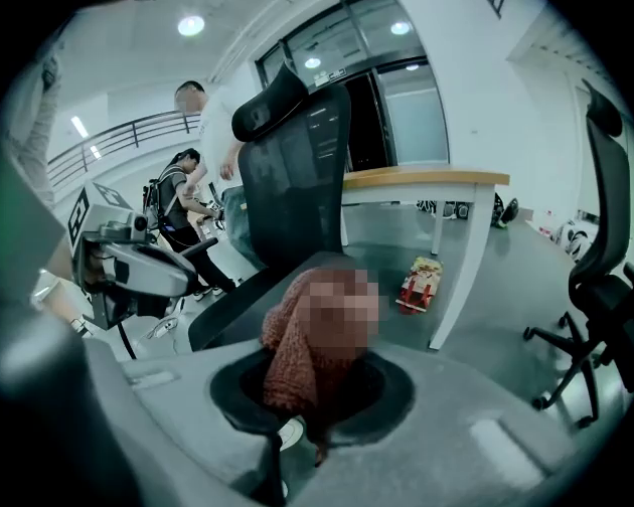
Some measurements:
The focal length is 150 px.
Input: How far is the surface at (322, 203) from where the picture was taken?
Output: 377 millimeters
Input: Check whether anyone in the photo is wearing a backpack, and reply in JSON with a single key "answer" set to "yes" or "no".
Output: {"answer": "yes"}
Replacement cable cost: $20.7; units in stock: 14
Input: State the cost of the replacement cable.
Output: The replacement cable costs $20.7.
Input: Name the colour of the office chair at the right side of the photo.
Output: The office chair on the right is black.
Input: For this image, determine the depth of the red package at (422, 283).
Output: 781 millimeters
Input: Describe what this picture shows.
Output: A wide-angle view of a bright indoor room shows a gripper near a reddish-brown knitted or textured item, with office chairs, a table and people in the background.
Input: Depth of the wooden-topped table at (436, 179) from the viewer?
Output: 256 millimeters
